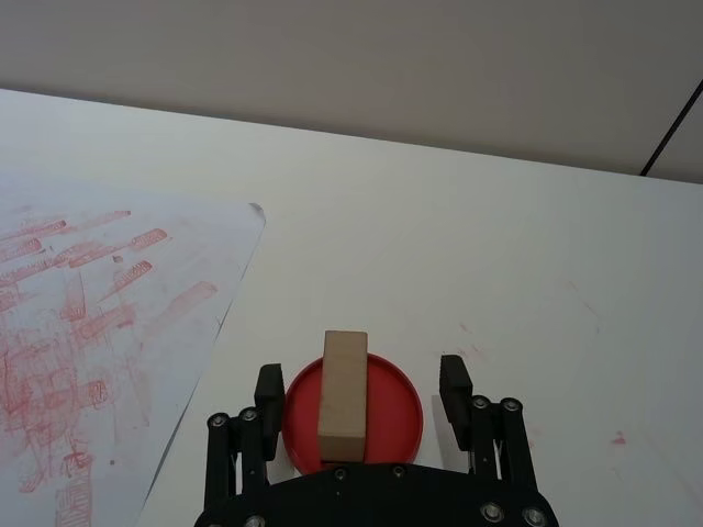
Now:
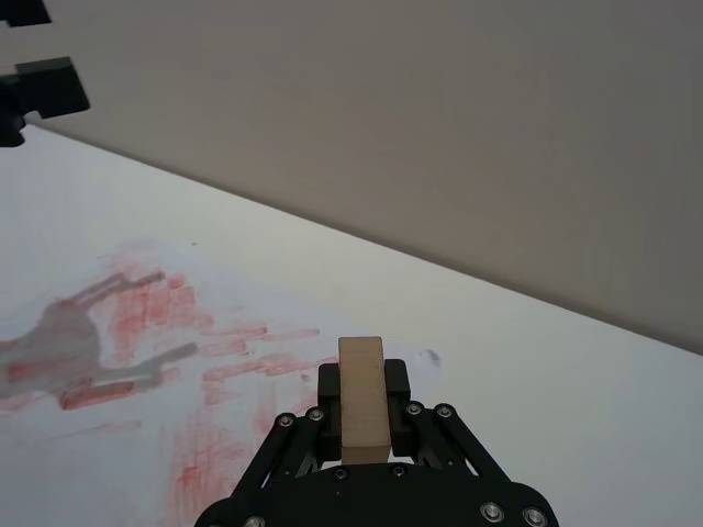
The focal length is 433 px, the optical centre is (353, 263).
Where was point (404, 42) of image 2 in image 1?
out of view
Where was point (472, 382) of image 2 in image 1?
[302, 226]
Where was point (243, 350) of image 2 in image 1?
[38, 249]
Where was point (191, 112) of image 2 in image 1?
out of view
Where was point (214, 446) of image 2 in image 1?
[14, 351]
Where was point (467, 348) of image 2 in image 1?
[294, 196]
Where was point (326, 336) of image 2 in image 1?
[138, 215]
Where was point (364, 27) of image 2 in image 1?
out of view
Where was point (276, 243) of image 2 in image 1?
[67, 132]
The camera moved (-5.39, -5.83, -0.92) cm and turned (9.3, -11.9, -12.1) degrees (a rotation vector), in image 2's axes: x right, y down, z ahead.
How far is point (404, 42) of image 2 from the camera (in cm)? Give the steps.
Match in image 1: out of view, so can't triangulate
Estimated depth ≈ 27.8 cm
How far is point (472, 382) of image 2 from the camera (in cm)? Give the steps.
Match in image 1: (302, 226)
Lens distortion: small
With the camera's turn undone = (302, 226) rotated by (-9.3, 11.9, 12.1) degrees = (393, 296)
Parallax in y = 296 − 382 = -86 px
Pixels from centre = 296 − 263 = 33 px
Depth = (focal length × move down − pixels from centre × move ahead) / parallax = (433 × (-5.83) − 33 × (-0.92)) / (-86) = (-2524.39 − (-30.36)) / (-86) = -2494.03 / (-86) = 29.0 cm
